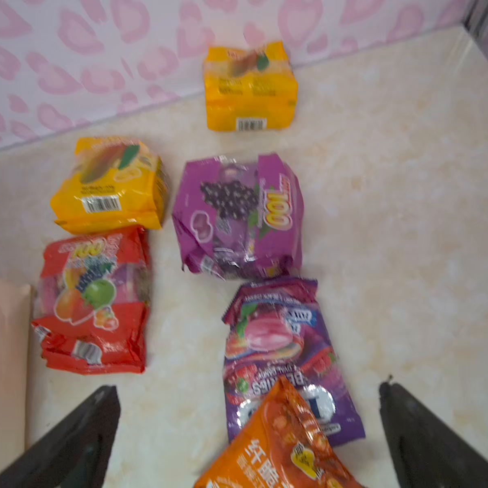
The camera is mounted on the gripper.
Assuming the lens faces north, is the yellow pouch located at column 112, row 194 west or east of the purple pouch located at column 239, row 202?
West
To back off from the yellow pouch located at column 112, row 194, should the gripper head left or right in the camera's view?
Right
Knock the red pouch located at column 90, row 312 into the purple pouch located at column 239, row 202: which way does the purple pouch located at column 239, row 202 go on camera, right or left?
Right
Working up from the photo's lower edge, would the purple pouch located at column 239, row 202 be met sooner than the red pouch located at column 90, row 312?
No
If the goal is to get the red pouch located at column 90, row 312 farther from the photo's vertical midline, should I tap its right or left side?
Right
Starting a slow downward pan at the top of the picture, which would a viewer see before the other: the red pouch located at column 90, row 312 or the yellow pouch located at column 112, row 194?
The yellow pouch
